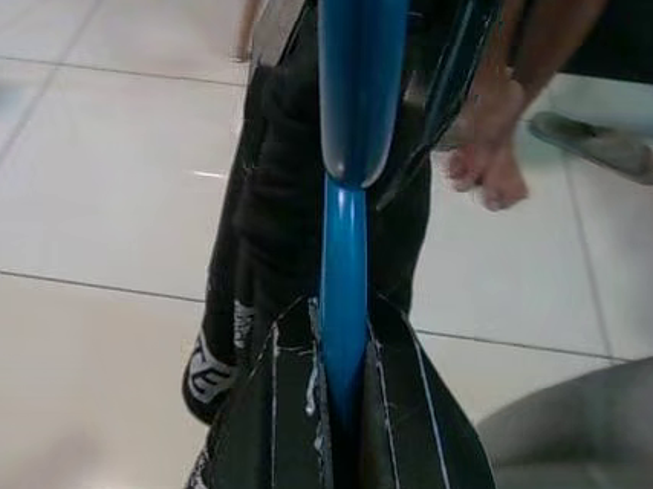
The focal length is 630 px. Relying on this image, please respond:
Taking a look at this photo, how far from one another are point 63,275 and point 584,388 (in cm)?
76.3

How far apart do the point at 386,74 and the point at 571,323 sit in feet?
3.290

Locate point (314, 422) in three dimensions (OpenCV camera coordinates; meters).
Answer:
(-0.002, 0.021, 0.074)

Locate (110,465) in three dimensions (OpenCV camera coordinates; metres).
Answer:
(-0.278, 0.283, 0.780)

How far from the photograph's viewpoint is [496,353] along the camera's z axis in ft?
3.114

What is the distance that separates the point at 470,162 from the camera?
1170 mm

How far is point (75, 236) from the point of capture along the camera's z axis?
0.959 meters

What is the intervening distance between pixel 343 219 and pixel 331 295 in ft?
0.039

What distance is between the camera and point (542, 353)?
0.961 meters

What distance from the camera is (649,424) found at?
1.185 ft

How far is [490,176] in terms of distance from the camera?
3.803ft

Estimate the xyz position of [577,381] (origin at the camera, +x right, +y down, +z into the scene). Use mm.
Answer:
(168, 92, 432)

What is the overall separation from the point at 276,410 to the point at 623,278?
110.2cm

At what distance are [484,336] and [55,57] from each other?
979 mm

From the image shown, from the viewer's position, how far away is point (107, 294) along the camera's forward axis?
90.9 cm

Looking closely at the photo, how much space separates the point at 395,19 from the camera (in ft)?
0.241

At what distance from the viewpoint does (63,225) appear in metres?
0.970
